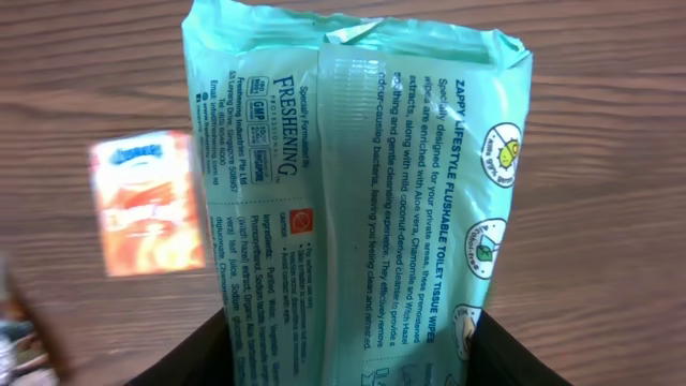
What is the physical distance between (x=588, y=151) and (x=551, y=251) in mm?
72

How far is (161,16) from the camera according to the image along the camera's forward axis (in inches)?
7.75

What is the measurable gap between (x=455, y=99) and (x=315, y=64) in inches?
1.06

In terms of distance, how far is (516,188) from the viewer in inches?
9.09

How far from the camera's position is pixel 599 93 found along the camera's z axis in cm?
22.8

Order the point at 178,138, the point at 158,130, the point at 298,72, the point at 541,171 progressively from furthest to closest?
the point at 541,171
the point at 158,130
the point at 178,138
the point at 298,72

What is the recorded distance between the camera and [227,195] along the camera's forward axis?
6.9cm

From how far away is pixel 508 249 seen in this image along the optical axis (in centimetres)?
23.6

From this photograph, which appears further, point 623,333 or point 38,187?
point 623,333

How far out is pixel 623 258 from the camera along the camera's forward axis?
24.6 centimetres

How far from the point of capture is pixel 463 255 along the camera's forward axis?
0.232ft

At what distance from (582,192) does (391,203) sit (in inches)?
8.93

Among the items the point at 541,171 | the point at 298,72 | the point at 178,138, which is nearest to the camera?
the point at 298,72

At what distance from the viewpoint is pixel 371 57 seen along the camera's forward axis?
0.064 metres

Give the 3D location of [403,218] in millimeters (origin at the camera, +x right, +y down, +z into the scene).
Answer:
(12, 5, 69)

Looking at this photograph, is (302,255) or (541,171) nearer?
(302,255)

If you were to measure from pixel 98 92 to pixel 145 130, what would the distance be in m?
0.033

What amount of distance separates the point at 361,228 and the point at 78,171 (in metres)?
0.210

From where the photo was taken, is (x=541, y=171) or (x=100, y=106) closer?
(x=100, y=106)

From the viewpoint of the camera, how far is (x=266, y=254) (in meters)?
0.072

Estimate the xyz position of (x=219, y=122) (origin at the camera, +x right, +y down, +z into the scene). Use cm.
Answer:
(-2.4, -1.4, 6.7)

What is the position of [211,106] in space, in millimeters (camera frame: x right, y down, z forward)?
(-26, -17, 67)

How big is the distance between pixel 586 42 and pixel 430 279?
0.770ft
